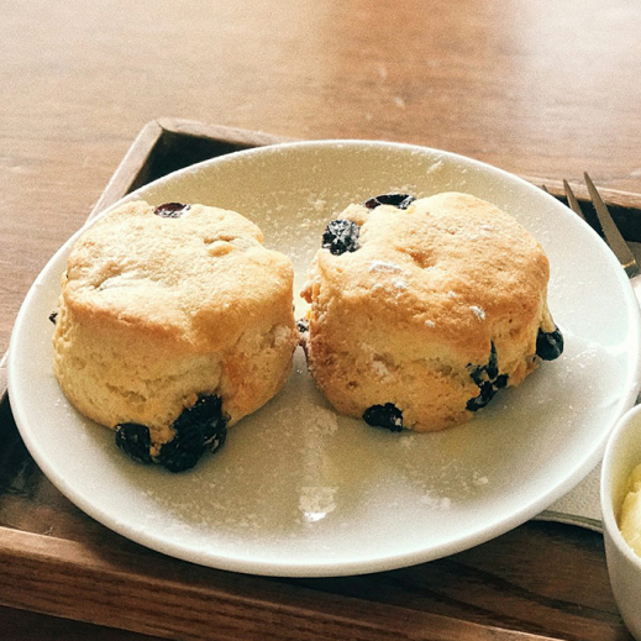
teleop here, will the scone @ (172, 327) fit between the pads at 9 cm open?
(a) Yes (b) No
(a)
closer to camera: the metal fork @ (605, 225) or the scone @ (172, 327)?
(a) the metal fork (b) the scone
(b)
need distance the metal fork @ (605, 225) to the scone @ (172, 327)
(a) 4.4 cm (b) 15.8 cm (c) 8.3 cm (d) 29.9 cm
(b)
